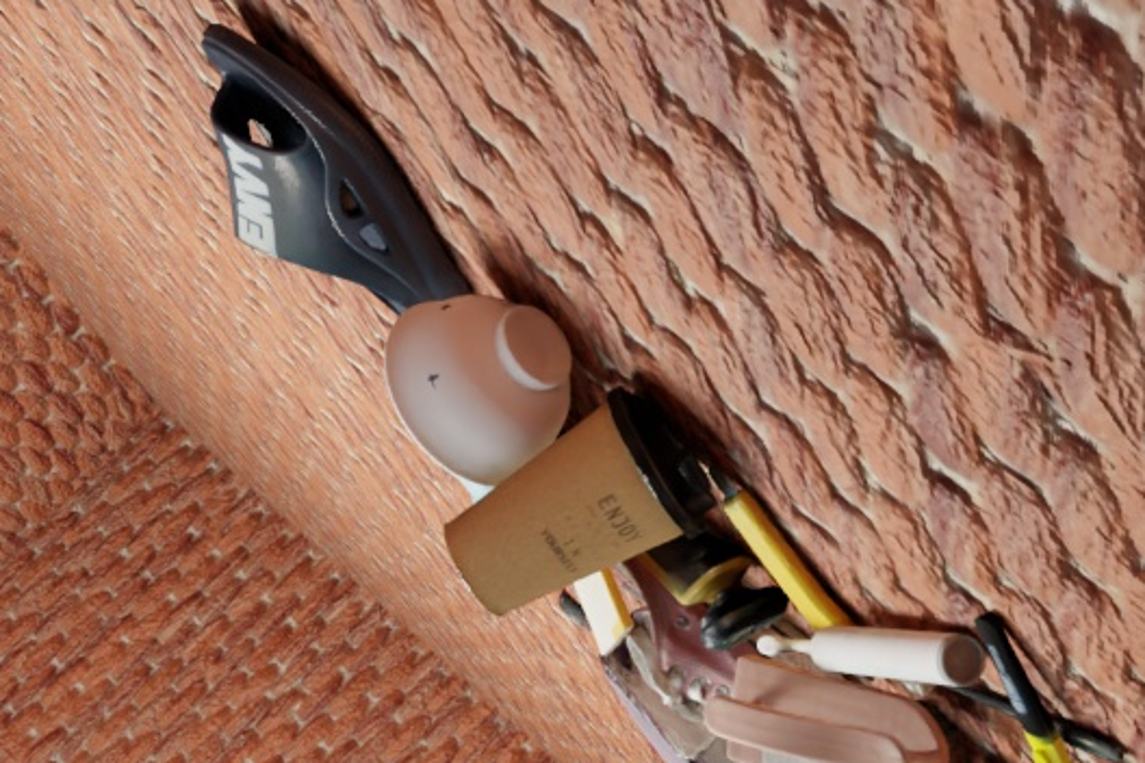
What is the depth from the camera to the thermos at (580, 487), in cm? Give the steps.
Edge pixels: (476, 598), (679, 435)
Actual size parallel to the image plane ≈ 14.3 cm
Apparent size = √((679 - 476)² + (598 - 435)²) = 260 px
Focal length ≈ 1990 px
Depth = focal length × actual size / apparent size = 1990 × 14.3 / 260 = 109.5 cm
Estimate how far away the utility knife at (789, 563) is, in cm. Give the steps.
Edge pixels: (715, 476), (835, 629)
Actual size parallel to the image plane ≈ 10.9 cm
Apparent size = √((835 - 715)² + (629 - 476)²) = 194 px
Depth = focal length × actual size / apparent size = 1990 × 10.9 / 194 = 111.8 cm
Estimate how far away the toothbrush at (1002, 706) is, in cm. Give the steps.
Edge pixels: (955, 688), (1124, 761)
Actual size parallel to the image plane ≈ 9.4 cm
Apparent size = √((1124 - 955)² + (761 - 688)²) = 184 px
Depth = focal length × actual size / apparent size = 1990 × 9.4 / 184 = 101.7 cm
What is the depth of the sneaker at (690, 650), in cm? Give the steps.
Edge pixels: (640, 556), (764, 660)
Actual size parallel to the image plane ≈ 10.5 cm
Apparent size = √((764 - 640)² + (660 - 556)²) = 162 px
Depth = focal length × actual size / apparent size = 1990 × 10.5 / 162 = 129.0 cm
